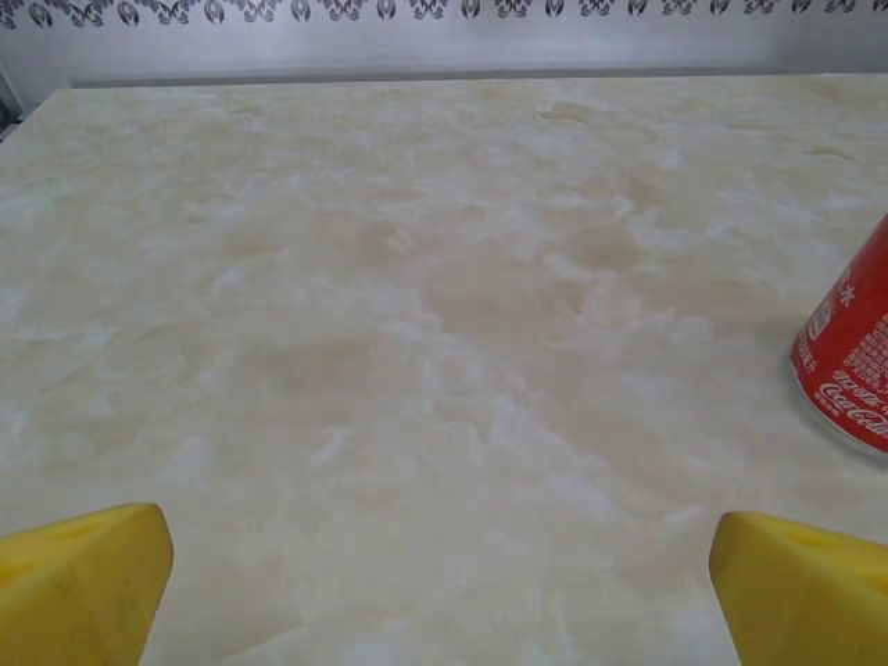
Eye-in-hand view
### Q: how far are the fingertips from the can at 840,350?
159 millimetres

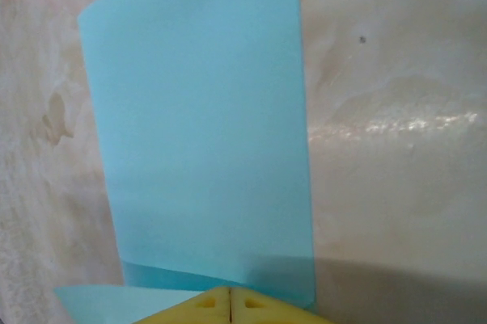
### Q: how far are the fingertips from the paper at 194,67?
71 millimetres

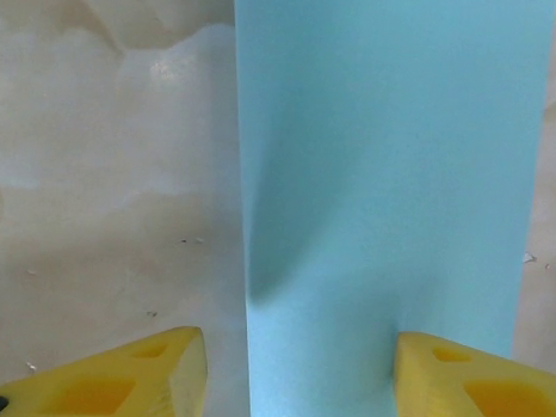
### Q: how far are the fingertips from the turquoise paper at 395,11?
72 millimetres

